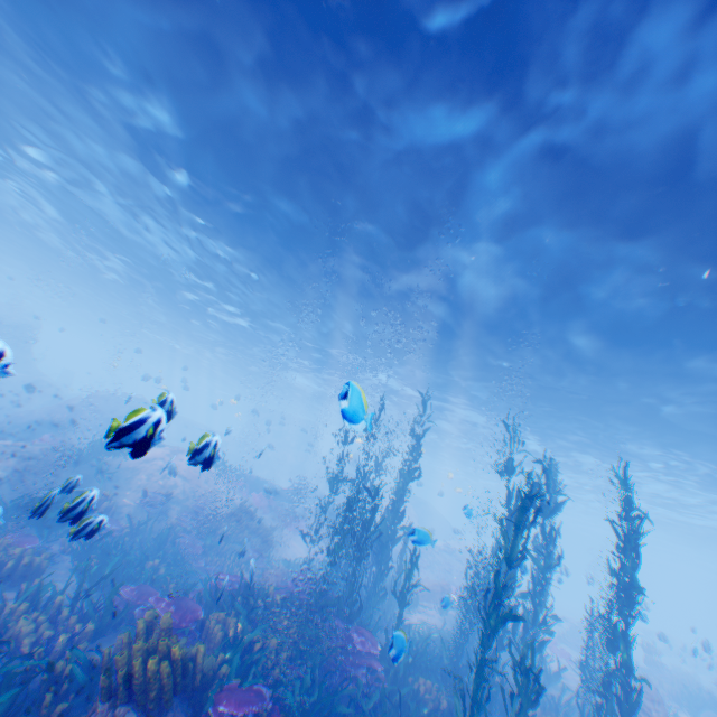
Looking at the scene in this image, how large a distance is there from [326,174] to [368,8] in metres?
4.27

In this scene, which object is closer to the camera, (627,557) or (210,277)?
(627,557)

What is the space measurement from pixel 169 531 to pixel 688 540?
60056mm

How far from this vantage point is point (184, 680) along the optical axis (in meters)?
5.44

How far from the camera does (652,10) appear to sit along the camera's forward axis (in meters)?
5.59

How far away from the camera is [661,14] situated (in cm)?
559

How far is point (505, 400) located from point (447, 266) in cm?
1295

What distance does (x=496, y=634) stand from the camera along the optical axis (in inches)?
398

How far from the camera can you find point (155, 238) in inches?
718

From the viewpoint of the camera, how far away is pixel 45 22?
9273 millimetres

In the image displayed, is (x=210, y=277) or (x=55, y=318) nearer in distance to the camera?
(x=210, y=277)

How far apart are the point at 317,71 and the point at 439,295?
8598mm

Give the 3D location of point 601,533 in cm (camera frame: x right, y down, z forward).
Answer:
(4622, 3341, 6831)

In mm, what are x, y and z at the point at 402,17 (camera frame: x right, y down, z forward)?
(828, -6382, 6707)

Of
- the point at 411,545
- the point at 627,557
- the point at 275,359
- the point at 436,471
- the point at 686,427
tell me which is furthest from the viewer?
the point at 436,471

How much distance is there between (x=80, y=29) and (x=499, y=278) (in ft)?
44.6

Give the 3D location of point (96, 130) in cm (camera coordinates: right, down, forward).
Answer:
(-901, -785, 1235)

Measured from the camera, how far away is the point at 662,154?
732cm

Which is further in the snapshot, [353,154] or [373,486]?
[373,486]

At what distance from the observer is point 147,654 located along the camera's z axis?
5.00 metres

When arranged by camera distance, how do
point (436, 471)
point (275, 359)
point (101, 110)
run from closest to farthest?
1. point (101, 110)
2. point (275, 359)
3. point (436, 471)

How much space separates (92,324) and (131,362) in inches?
987

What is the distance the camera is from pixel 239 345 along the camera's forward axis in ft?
104
